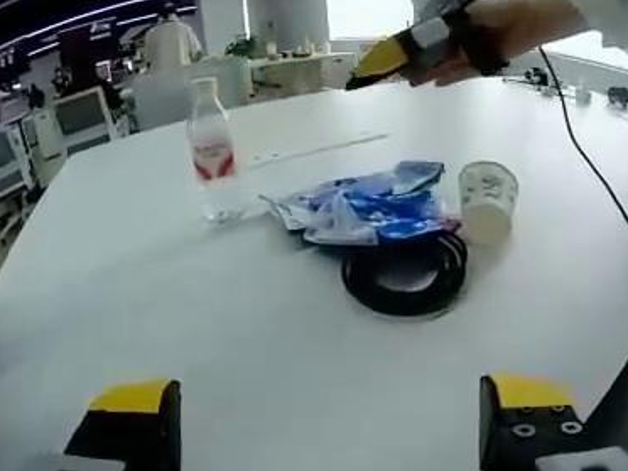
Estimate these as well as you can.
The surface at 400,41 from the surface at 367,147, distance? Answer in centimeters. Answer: I'd say 34.7 cm.
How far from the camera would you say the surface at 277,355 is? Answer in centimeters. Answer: Close to 25.3 cm.
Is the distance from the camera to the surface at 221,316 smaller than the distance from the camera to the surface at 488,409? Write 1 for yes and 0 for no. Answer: 0
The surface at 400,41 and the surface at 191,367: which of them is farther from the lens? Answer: It's the surface at 400,41.
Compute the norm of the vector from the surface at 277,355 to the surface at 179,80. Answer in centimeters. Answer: It's about 124.6 cm.
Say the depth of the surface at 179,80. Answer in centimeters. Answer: 118.7 cm from the camera.
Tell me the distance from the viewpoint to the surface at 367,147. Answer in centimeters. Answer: Somewhere near 63.4 cm.
